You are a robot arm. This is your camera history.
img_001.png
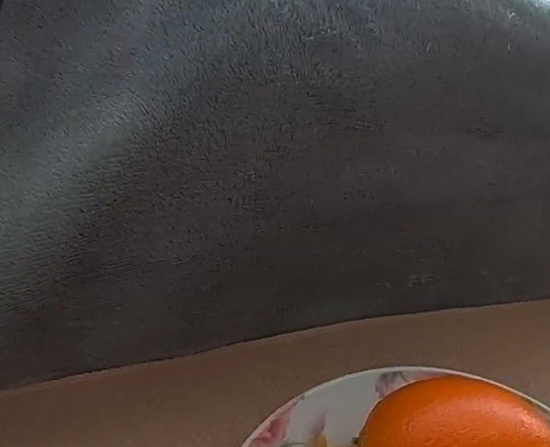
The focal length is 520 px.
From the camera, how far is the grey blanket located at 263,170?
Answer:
7.0 inches
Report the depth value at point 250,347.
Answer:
9.2 inches
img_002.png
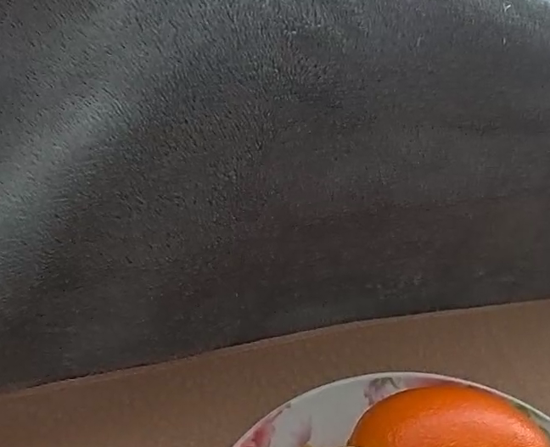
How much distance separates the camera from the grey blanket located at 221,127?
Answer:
6.3 inches
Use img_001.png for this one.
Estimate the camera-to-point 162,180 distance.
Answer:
6.5 inches
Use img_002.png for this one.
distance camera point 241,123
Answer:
6.3 inches
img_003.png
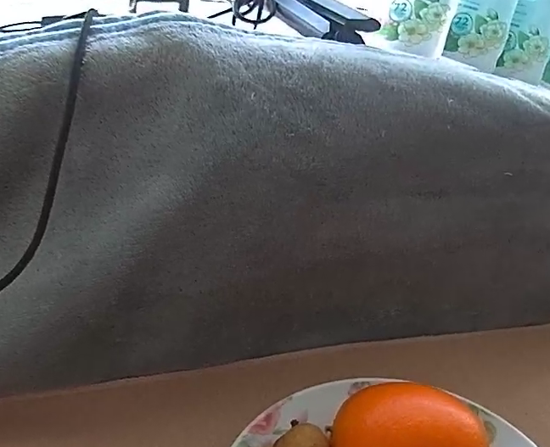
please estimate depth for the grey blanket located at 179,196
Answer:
8.9 inches
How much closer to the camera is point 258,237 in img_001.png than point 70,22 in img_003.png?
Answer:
1.1 inches
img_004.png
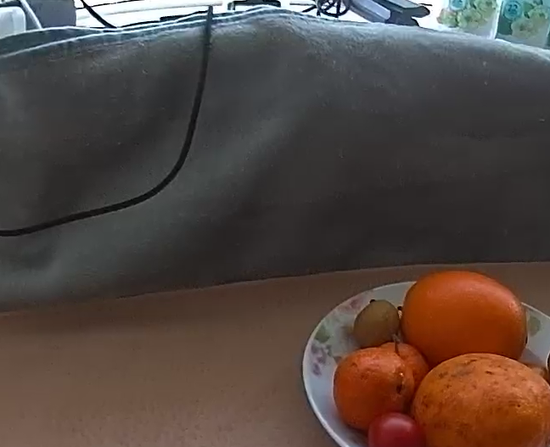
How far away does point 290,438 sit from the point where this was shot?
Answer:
10.2 inches
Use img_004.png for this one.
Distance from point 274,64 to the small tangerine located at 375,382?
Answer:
7.7 inches
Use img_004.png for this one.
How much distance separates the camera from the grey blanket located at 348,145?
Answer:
12.9 inches
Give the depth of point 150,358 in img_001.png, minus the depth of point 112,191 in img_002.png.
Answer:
2.1 inches
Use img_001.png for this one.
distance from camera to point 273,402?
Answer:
8.5 inches
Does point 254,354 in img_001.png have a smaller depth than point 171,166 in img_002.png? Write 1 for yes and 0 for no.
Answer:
0
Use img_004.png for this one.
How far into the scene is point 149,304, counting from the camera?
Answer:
14.2 inches
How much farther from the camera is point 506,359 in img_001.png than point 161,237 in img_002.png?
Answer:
3.4 inches
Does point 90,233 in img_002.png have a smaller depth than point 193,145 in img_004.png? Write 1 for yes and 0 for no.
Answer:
1
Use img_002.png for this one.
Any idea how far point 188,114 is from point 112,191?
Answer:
1.3 inches
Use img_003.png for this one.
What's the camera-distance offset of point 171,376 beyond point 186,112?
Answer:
2.6 inches
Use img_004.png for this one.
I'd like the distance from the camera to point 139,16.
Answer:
37.7 inches
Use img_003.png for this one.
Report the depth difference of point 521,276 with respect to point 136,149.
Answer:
4.5 inches
